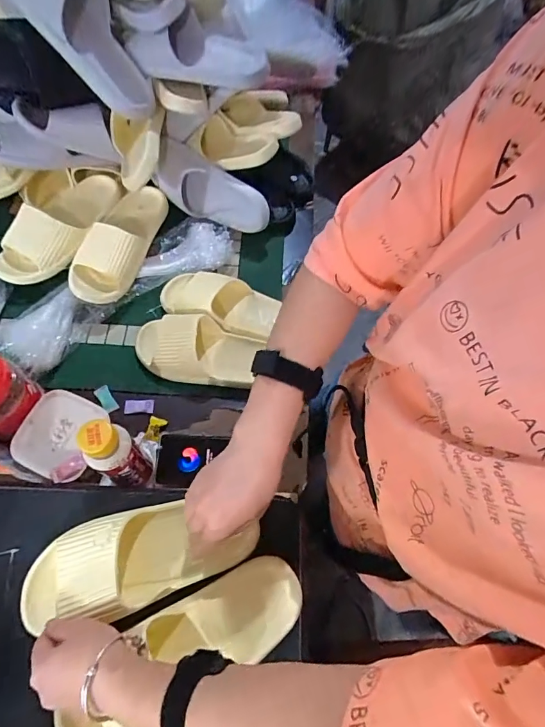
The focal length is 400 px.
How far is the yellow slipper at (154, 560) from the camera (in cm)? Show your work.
Opposite edges: (22, 623), (258, 522)
True size parallel to the image plane: about 27.4 cm
Size in pixels = sqrt((258 - 22)^2 + (623 - 522)^2) = 257 px
Distance = focal length * true size / size in pixels = 400 * 27.4 / 257 = 42.6 cm
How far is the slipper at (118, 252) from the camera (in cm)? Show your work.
Opposite edges: (146, 186), (87, 303)
True size parallel to the image plane: about 23.1 cm
Size in pixels = sqrt((146 - 87)^2 + (303 - 186)^2) = 131 px
Distance = focal length * true size / size in pixels = 400 * 23.1 / 131 = 70.5 cm
